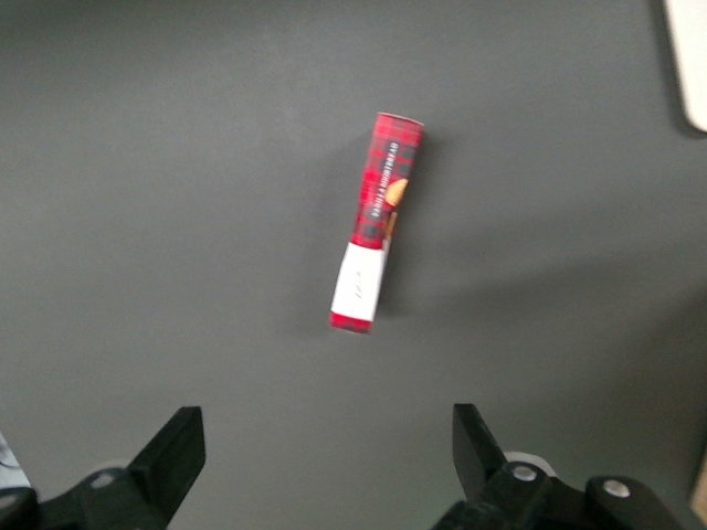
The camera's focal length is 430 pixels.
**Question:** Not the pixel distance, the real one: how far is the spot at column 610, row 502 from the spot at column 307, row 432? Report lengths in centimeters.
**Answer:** Approximately 52.6 centimeters.

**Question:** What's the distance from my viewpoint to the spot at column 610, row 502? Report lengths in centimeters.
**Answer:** Approximately 9.1 centimeters.

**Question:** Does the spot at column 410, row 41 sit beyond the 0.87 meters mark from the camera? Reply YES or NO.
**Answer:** NO.

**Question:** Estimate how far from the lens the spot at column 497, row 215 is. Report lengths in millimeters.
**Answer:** Approximately 481 millimeters.

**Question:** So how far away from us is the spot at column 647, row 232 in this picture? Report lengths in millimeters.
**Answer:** Approximately 470 millimeters.

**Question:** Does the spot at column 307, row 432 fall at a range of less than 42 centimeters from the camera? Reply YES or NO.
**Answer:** NO.

